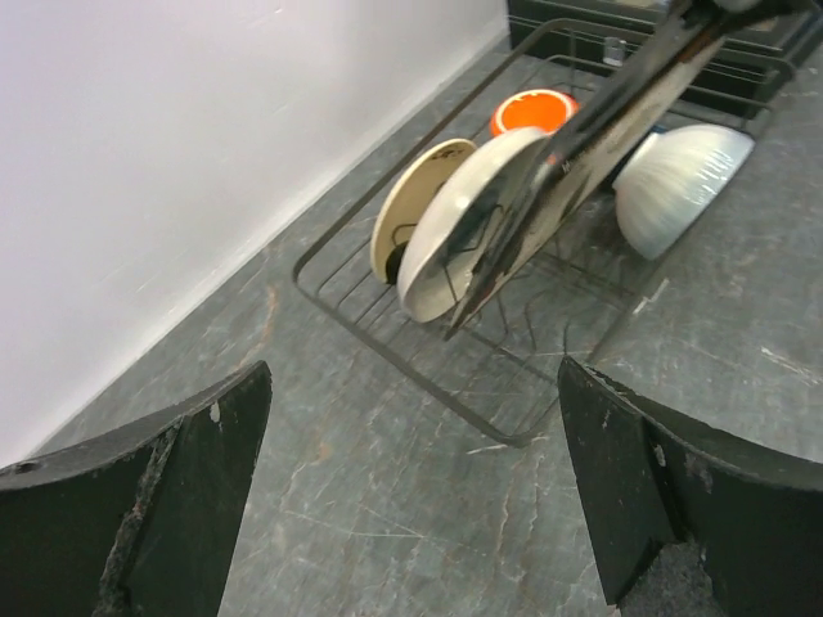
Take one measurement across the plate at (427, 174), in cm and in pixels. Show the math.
Physical size ≈ 13.1 cm
Edge pixels: (372, 269), (452, 139)
Size in pixels = √((452 − 372)² + (269 − 139)²) = 153 px
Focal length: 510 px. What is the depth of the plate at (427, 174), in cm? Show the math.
Distance from the camera = focal length × physical size ÷ size in pixels = 510 × 13.1 ÷ 153 = 43.7 cm
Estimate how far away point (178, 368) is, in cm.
56.2
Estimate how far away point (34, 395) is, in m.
0.543
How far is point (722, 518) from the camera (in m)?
0.070
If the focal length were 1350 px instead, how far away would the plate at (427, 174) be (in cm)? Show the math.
Distance from the camera = focal length × physical size ÷ size in pixels = 1350 × 13.1 ÷ 153 = 115.6 cm
